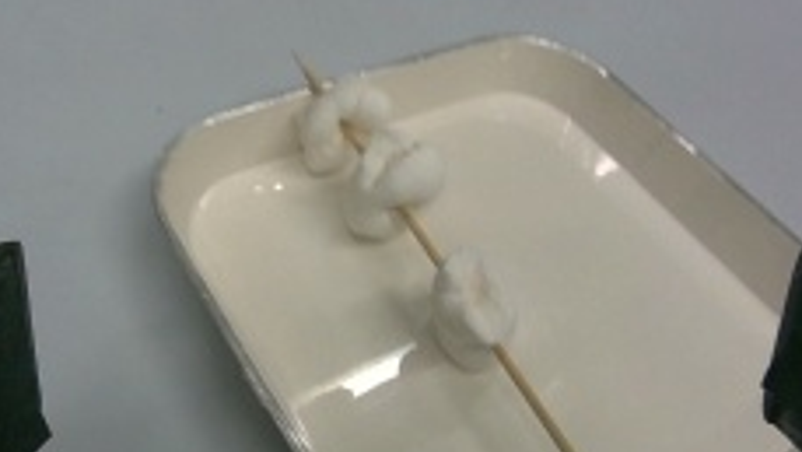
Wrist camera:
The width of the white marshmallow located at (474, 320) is 17 millimeters.
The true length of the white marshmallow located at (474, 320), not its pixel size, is 25 millimeters.
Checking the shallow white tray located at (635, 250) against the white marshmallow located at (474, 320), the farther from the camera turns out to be the shallow white tray.
